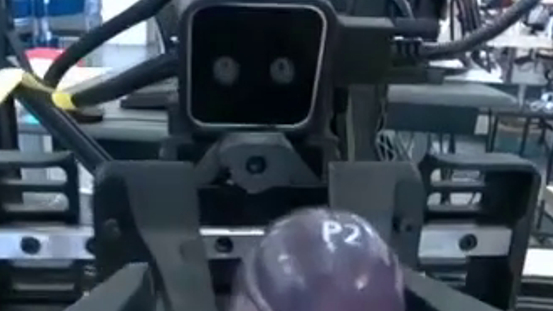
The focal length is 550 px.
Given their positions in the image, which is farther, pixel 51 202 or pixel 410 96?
pixel 410 96

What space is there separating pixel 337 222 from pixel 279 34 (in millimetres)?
104

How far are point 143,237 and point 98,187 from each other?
0.072ft

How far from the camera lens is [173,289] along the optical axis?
12.4 cm

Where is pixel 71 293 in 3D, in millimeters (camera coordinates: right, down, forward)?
(-70, 47, 176)

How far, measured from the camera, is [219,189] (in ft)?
0.587

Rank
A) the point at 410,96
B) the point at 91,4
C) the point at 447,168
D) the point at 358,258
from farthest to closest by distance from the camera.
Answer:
the point at 91,4 > the point at 410,96 > the point at 447,168 > the point at 358,258

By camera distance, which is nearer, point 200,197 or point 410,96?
point 200,197

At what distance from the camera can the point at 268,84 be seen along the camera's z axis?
185 mm

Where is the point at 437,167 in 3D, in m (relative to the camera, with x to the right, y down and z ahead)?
(0.051, 0.004, 0.181)

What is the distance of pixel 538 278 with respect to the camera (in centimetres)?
63.0

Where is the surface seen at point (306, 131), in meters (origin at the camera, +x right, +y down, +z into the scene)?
(0.010, -0.008, 0.194)

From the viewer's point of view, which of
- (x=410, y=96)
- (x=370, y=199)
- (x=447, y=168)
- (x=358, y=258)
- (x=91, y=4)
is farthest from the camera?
(x=91, y=4)

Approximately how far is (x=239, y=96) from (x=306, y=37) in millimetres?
29

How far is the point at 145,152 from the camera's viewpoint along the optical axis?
0.867 metres

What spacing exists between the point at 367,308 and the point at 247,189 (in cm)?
10.3

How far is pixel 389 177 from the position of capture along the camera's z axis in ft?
0.532

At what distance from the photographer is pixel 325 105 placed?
192 mm

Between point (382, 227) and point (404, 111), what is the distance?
73.5 centimetres

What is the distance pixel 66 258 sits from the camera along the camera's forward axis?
0.167m

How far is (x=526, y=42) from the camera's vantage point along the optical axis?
2.462 m

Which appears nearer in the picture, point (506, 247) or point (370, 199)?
point (370, 199)

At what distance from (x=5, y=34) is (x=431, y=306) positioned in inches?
20.04
